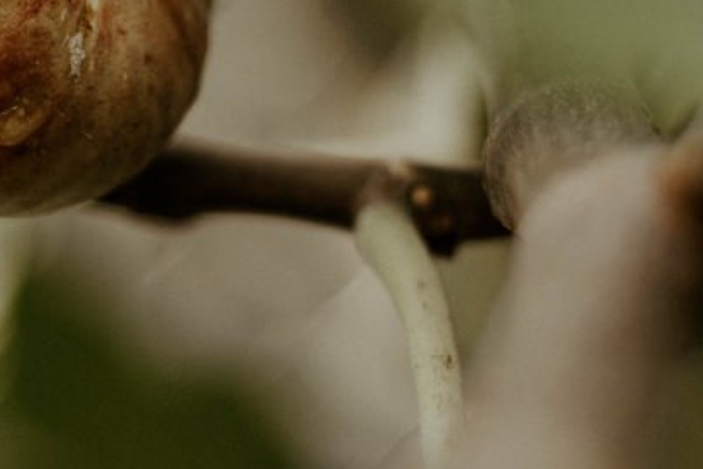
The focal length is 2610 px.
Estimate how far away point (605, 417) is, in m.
0.150
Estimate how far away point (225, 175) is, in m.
0.247
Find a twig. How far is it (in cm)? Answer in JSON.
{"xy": [309, 191], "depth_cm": 24.2}
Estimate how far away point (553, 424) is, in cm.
14.8
